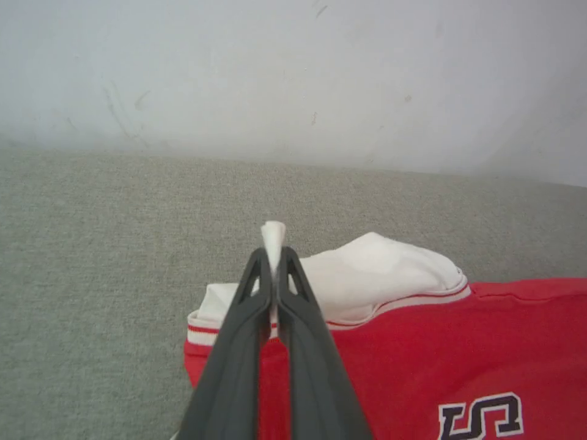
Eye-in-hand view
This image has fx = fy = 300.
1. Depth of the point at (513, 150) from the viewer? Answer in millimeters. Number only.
542
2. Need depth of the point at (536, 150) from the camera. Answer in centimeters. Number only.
55.4
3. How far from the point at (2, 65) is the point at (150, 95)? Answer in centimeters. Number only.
16.1
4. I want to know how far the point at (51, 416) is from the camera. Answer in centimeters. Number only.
13.8
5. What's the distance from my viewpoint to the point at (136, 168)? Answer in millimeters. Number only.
288
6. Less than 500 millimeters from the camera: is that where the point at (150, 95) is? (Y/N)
Y
